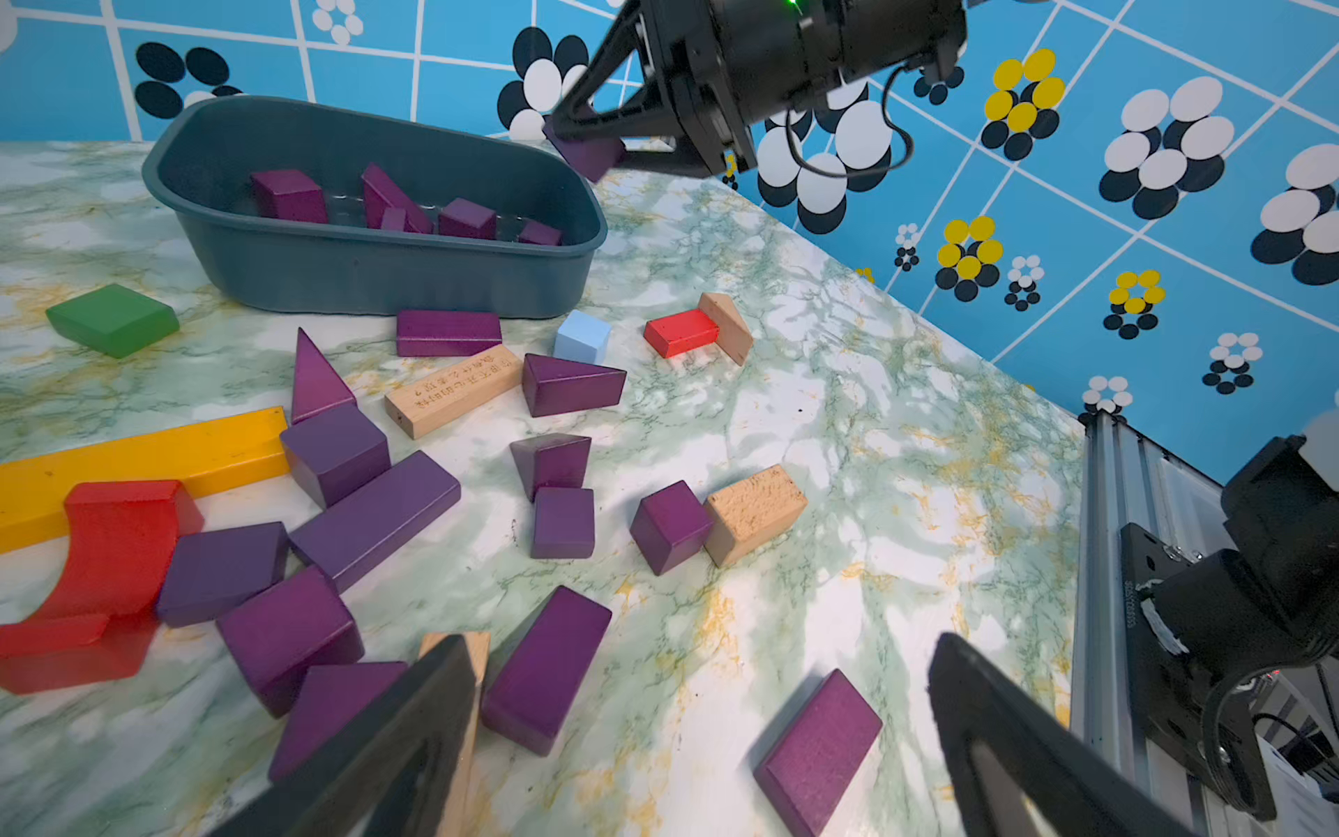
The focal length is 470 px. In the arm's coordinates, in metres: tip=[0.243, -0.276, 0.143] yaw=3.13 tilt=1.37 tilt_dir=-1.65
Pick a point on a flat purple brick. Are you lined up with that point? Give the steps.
Flat purple brick: pixel (819, 745)
Spot straight below the gripper: (583, 818)
Error right in the picture ~ 0.095 m
Error up in the picture ~ 0.025 m
Picture right, in the arm's axes = (cos(yaw), sin(yaw)) = (cos(3.13), sin(3.13)) = (-1.000, 0.012)
Picture up, in the arm's axes = (-sin(yaw), cos(yaw)) = (-0.012, -1.000)
Move = error right * picture right + error up * picture up = 0.095 * (-1.000, 0.012) + 0.025 * (-0.012, -1.000) = (-0.095, -0.024) m
Target = tip + move = (0.243, -0.276) + (-0.095, -0.024) = (0.148, -0.300) m
Length of the move = sqrt((-0.095)**2 + (-0.024)**2) = 0.098 m
Lined up (within 0.02 m)? 0.098 >= 0.02, so no
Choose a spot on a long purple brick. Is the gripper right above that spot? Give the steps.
Long purple brick: pixel (547, 666)
Spot straight below the gripper: (583, 818)
Error right in the picture ~ -0.025 m
Error up in the picture ~ 0.040 m
Picture right, in the arm's axes = (cos(yaw), sin(yaw)) = (cos(3.13), sin(3.13)) = (-1.000, 0.012)
Picture up, in the arm's axes = (-sin(yaw), cos(yaw)) = (-0.012, -1.000)
Move = error right * picture right + error up * picture up = -0.025 * (-1.000, 0.012) + 0.040 * (-0.012, -1.000) = (0.025, -0.040) m
Target = tip + move = (0.243, -0.276) + (0.025, -0.040) = (0.268, -0.316) m
Length of the move = sqrt(0.025**2 + (-0.040)**2) = 0.047 m
Lined up (within 0.02 m)? 0.047 >= 0.02, so no
